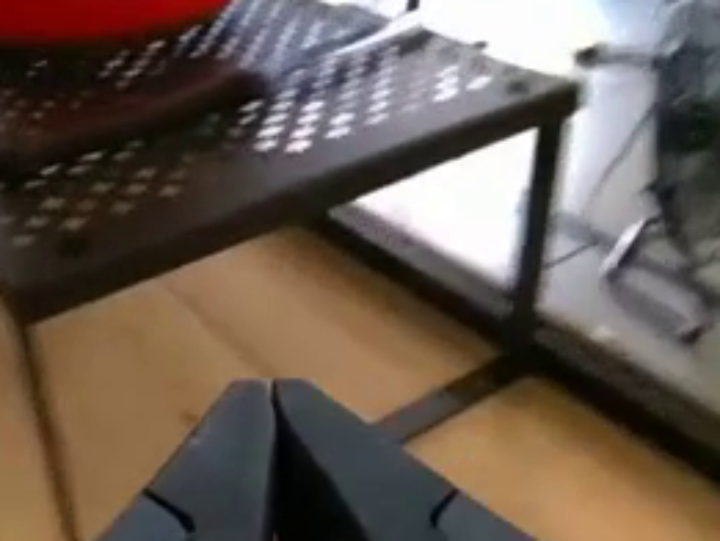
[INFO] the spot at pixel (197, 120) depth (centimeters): 31.1
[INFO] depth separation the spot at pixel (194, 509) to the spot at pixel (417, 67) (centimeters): 28.1
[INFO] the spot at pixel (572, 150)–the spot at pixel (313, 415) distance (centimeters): 251.0
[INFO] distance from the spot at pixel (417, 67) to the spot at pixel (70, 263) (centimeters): 17.0
